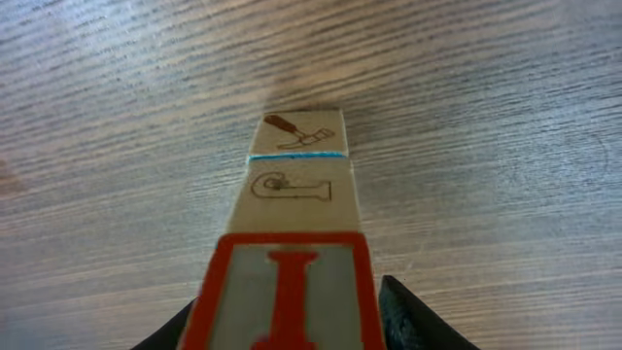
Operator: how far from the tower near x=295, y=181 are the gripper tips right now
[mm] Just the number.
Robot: 36
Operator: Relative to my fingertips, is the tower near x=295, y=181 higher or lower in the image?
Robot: higher
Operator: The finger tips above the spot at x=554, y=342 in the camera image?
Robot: yes
